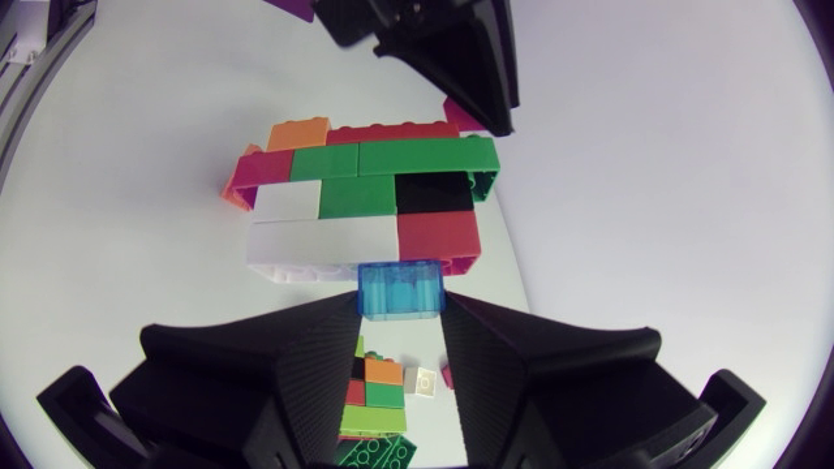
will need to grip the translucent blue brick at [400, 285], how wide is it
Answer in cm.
2.1cm.
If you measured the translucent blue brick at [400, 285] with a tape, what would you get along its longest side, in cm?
3.0cm.
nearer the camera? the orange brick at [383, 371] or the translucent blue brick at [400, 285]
The translucent blue brick.
